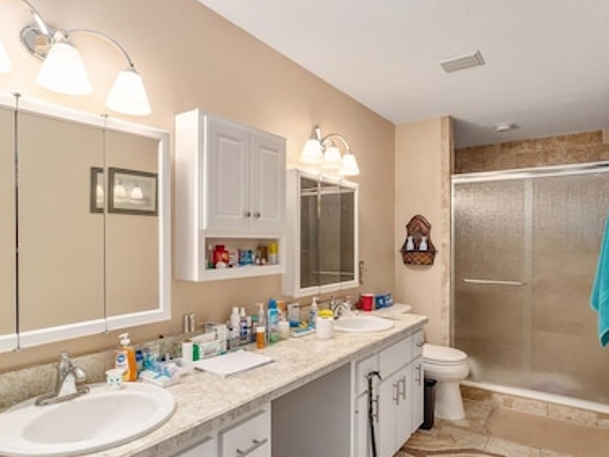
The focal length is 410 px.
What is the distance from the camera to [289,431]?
218 cm

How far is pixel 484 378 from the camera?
11.4 feet

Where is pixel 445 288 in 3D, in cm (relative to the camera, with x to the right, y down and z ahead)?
(120, 52, 344)

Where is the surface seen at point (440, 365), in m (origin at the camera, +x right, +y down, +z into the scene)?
(1.00, 1.00, 2.95)

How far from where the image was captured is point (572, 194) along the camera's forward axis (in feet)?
10.5

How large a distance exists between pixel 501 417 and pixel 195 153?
3.00m

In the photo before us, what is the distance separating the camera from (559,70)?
260 cm

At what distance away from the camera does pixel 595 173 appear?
308 centimetres

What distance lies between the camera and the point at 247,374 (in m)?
1.60

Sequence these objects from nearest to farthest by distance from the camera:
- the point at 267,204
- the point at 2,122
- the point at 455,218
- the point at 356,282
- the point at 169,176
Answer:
the point at 2,122 < the point at 169,176 < the point at 267,204 < the point at 356,282 < the point at 455,218

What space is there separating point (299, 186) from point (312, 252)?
1.40 ft

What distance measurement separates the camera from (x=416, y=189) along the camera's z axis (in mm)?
3635

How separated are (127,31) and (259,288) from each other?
1.33m

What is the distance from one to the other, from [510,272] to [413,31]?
221 cm

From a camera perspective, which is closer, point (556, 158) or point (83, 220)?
point (83, 220)

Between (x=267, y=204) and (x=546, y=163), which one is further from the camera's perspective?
(x=546, y=163)

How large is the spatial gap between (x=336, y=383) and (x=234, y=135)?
128cm

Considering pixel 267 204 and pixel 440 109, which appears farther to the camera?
pixel 440 109

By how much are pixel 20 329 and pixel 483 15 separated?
2.32 metres

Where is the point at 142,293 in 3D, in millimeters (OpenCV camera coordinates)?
(-646, 265, 1660)

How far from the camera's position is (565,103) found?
3159mm

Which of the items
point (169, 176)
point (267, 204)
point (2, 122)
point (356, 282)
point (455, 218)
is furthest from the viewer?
point (455, 218)

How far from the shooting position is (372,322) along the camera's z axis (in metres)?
2.59
